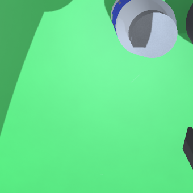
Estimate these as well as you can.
What distance separates the bottle seen at (144,24) from the camera?
Answer:
~7.4 in.
What distance separates pixel (52,74) from the camera?
Answer:
~11.9 in.
What distance separates pixel (3,138) from the camera?
Answer:
~13.2 in.
